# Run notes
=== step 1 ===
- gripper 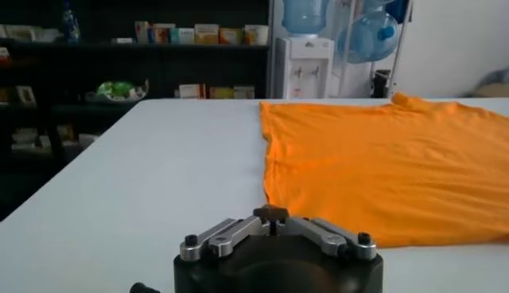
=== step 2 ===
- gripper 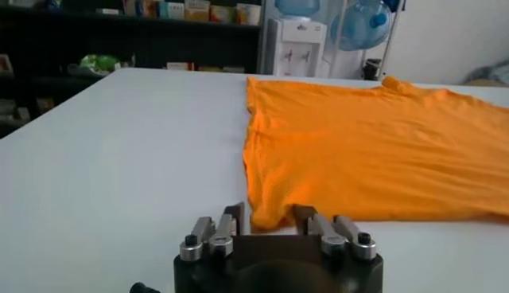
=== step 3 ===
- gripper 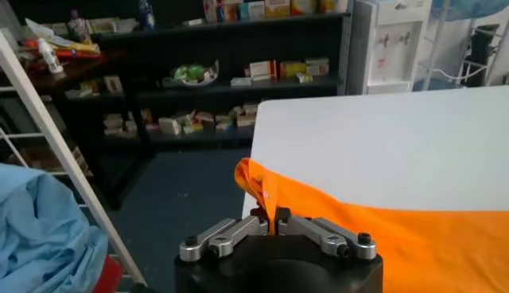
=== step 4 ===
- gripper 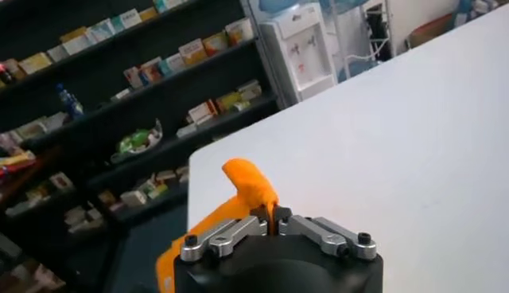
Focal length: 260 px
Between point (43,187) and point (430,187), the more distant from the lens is point (43,187).
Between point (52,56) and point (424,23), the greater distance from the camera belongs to point (424,23).
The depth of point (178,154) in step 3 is 1985 millimetres.
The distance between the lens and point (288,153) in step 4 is 499 millimetres.
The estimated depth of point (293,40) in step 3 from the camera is 1711 millimetres.
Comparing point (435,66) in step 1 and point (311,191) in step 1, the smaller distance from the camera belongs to point (311,191) in step 1.
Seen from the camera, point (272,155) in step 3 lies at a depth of 448 millimetres.
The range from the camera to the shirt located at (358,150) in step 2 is 344 millimetres.
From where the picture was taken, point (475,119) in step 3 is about 469 millimetres away.
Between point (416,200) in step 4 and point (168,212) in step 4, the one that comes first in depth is point (416,200) in step 4.
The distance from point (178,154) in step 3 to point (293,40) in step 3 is 1159 millimetres.
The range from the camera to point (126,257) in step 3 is 899 millimetres.
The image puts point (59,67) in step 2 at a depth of 1637 millimetres.
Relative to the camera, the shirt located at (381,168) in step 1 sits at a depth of 372 millimetres.
